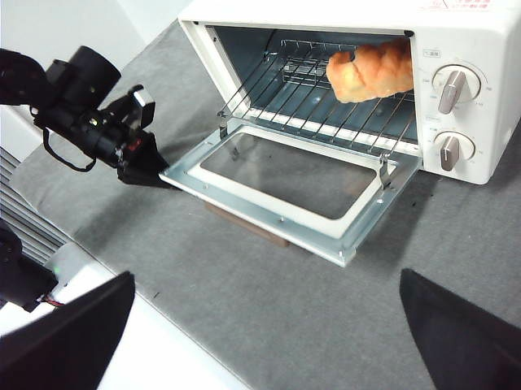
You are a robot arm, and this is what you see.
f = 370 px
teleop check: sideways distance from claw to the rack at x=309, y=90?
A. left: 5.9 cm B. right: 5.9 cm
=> B. right: 5.9 cm
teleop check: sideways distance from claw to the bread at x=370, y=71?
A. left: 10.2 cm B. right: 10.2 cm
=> B. right: 10.2 cm
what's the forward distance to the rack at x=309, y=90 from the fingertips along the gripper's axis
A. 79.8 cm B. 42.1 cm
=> B. 42.1 cm
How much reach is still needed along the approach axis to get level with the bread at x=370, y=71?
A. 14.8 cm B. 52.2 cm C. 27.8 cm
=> C. 27.8 cm
